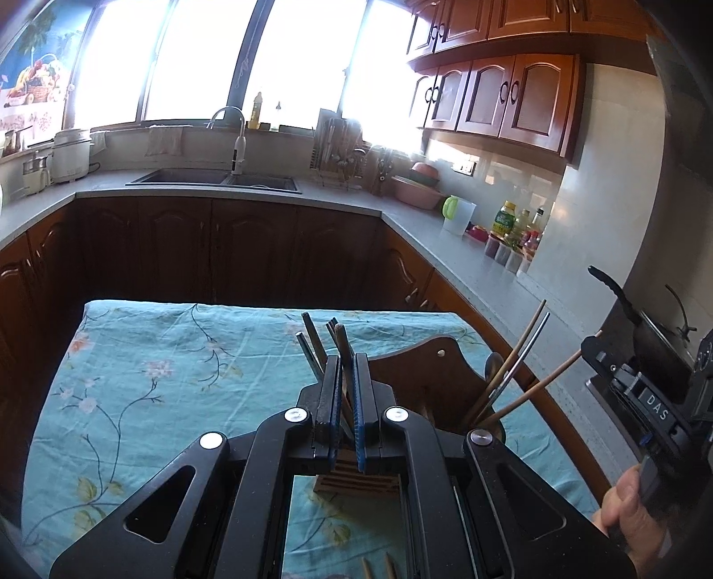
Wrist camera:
From the viewpoint, the spot at pixel column 405, row 161 is farther than the spot at pixel column 426, row 258 by approximately 66 centimeters.
The spot at pixel column 317, row 403 lies at roughly 9 centimeters from the camera.
In this image, the depth of the spot at pixel column 466, row 376 is roughly 21 centimeters.
In the depth comparison of the spot at pixel column 212, row 380 and the spot at pixel column 300, row 463, the closer one is the spot at pixel column 300, row 463.
The distance between the camera and the spot at pixel column 553, row 222 comes out to 66 centimeters.
